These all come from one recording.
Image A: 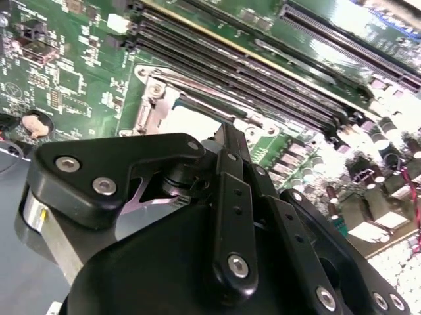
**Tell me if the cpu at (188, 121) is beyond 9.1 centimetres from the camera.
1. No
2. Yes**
2. Yes

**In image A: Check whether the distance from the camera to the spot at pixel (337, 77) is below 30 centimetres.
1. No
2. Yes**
2. Yes

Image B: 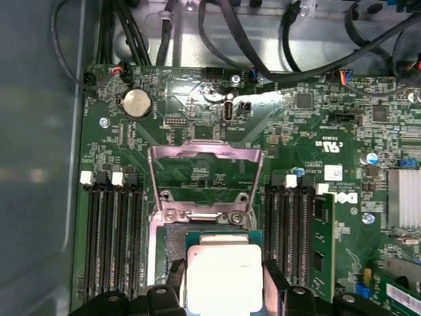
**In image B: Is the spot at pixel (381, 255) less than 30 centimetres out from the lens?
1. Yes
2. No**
1. Yes

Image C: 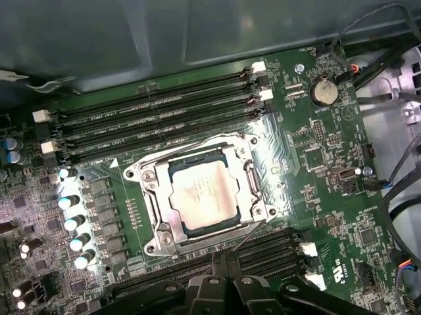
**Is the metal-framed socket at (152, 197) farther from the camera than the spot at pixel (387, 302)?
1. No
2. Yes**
1. No

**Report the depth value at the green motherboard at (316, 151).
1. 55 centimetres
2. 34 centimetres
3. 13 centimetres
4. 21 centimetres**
4. 21 centimetres

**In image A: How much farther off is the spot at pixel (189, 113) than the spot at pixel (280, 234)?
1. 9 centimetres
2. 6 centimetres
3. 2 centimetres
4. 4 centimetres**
1. 9 centimetres

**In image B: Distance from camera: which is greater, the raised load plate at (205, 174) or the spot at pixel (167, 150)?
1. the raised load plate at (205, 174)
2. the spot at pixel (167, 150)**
1. the raised load plate at (205, 174)

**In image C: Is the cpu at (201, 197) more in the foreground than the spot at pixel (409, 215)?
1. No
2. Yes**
2. Yes

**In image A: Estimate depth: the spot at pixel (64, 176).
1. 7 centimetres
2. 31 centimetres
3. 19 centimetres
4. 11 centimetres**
1. 7 centimetres

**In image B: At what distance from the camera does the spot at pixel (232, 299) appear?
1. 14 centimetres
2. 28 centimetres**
1. 14 centimetres

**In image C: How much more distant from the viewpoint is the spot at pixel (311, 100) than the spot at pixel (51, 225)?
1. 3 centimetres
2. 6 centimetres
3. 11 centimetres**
1. 3 centimetres

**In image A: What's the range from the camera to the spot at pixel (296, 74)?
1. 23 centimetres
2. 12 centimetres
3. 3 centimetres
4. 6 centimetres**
2. 12 centimetres

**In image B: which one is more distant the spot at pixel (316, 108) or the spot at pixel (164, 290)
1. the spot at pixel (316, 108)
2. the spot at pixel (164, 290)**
1. the spot at pixel (316, 108)

